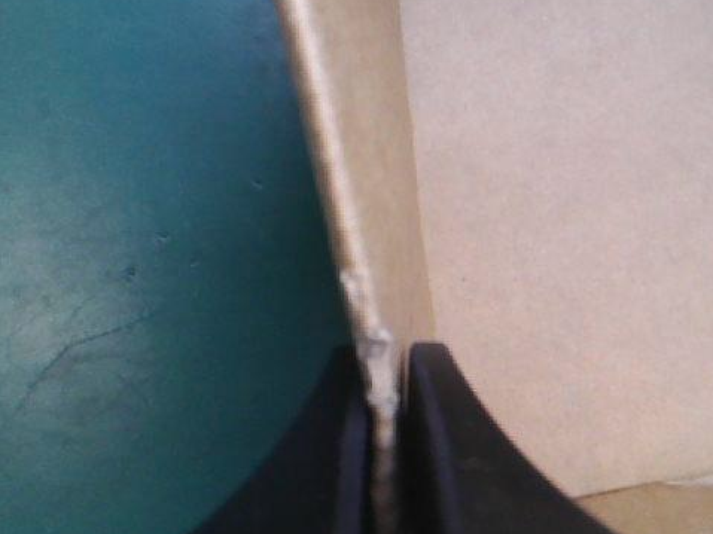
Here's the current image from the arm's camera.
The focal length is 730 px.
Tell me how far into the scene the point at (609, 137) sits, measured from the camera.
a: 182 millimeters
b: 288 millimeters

a

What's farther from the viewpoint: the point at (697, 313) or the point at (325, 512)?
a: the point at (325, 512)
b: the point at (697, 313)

b

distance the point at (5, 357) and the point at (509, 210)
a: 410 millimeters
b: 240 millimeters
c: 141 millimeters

c

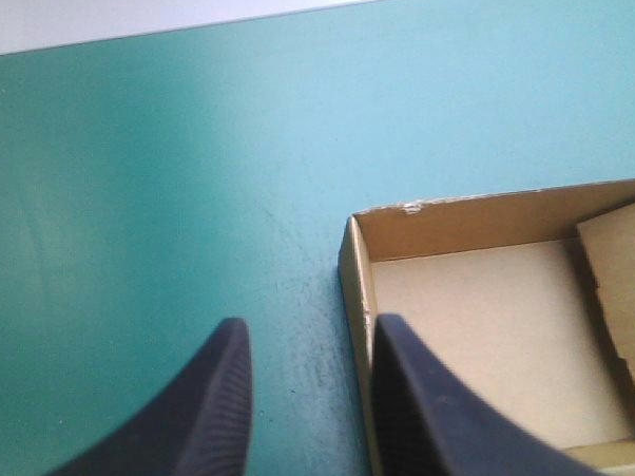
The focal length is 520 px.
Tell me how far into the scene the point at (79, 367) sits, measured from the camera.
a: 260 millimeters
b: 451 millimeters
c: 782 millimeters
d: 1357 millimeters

b

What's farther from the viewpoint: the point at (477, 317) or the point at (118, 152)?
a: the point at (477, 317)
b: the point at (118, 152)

b

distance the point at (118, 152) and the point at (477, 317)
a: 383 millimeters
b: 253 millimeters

a

